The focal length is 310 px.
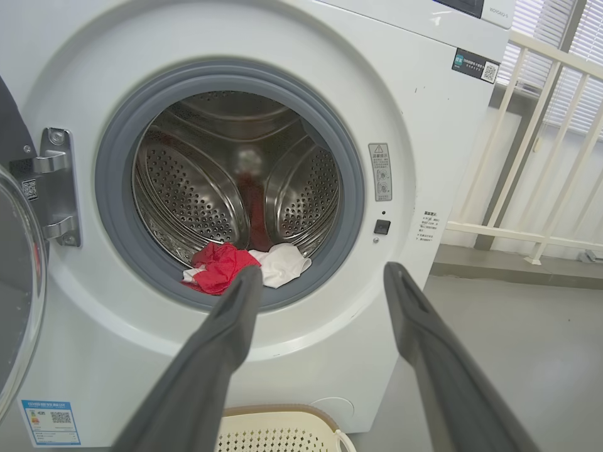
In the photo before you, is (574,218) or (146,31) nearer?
(146,31)

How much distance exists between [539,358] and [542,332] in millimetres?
202

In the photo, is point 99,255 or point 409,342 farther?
point 99,255

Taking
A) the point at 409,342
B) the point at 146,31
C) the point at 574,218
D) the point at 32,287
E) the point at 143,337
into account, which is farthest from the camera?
the point at 574,218

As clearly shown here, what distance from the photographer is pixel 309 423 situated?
49.9cm

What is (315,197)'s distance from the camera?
78.7cm

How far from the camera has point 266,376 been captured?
1.615 feet

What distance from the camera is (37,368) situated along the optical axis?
1.424 feet

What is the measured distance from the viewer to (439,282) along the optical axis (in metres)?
1.359

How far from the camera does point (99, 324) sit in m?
0.422

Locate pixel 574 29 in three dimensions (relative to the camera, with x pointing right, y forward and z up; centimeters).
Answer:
(129.1, 130.6, 94.3)

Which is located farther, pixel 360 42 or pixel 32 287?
pixel 360 42

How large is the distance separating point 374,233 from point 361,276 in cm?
7.3

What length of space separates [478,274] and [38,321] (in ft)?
5.409

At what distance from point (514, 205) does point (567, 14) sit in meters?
0.946

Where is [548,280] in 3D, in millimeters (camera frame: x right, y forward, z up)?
(1344, 1505, -295)

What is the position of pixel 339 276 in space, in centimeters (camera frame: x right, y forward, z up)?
(5.9, 46.6, -7.9)

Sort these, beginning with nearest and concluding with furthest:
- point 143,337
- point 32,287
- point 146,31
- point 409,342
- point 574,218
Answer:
point 409,342 < point 32,287 < point 146,31 < point 143,337 < point 574,218

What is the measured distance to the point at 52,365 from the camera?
1.426 ft

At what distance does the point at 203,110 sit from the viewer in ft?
2.269

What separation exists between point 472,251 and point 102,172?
1.764 m

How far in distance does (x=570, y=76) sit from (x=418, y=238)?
5.289 ft

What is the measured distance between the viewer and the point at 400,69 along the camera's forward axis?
0.355m
